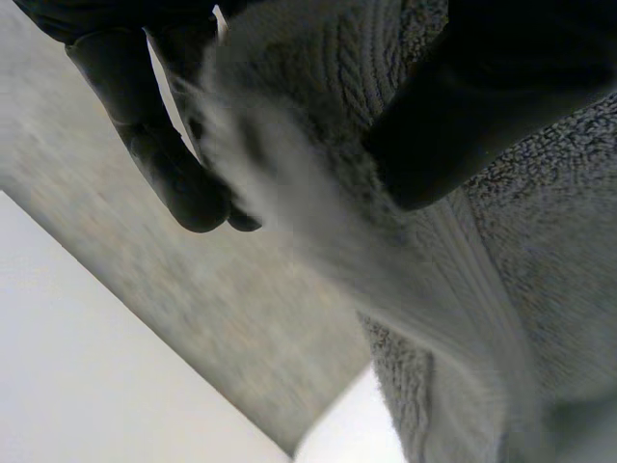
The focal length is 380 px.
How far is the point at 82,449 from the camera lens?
458mm

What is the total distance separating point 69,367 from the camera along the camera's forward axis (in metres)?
0.517

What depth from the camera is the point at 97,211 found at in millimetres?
656

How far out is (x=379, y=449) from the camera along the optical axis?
502mm

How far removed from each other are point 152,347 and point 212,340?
9.9 cm

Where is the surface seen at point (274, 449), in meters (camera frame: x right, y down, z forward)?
(-0.061, 0.376, 0.656)

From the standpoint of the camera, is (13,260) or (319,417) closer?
(13,260)

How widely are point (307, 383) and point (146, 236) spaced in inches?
15.33

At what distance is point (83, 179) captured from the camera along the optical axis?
653 mm

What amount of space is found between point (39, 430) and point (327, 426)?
0.416 m

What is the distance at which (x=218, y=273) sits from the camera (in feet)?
2.212

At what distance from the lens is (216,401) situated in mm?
650

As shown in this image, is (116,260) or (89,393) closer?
(89,393)

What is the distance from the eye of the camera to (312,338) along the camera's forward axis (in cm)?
68.7

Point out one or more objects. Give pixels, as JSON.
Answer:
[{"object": "towel", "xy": [540, 242]}]

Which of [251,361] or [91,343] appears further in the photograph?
[251,361]

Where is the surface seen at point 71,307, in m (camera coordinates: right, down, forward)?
(-0.370, 0.113, 0.585)

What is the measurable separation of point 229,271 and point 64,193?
31.6 cm
